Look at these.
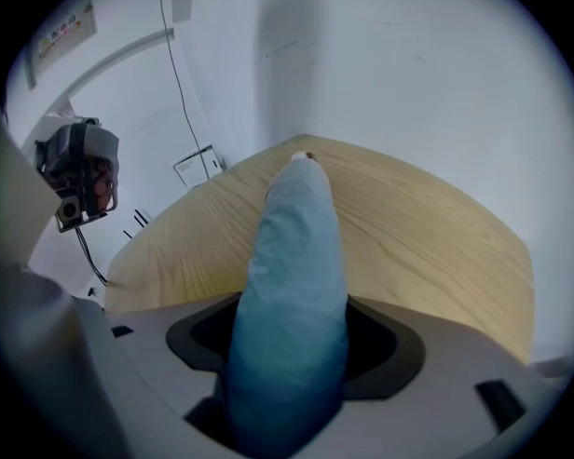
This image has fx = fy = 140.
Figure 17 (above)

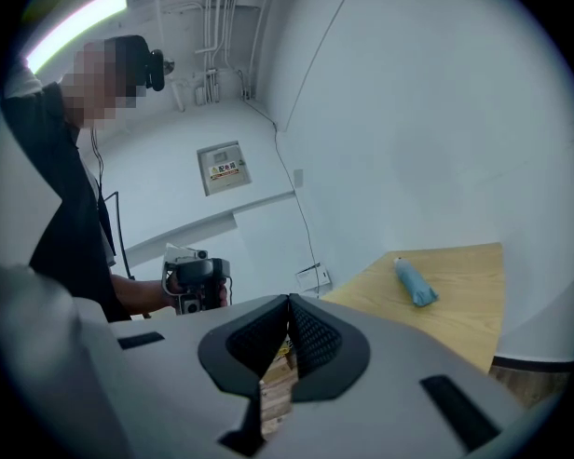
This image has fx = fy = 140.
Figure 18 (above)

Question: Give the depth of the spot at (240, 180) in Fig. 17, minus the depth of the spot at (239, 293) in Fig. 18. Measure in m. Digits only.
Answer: -1.002

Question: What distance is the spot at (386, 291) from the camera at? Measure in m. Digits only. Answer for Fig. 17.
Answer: 0.109

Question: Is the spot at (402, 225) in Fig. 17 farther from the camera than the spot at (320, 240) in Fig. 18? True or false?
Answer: False

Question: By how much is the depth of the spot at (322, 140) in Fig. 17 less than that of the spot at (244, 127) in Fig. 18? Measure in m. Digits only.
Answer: 1.094

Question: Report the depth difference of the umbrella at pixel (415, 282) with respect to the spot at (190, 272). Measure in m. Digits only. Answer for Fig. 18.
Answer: 0.147

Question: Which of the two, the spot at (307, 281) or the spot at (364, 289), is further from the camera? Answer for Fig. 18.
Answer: spot at (307, 281)

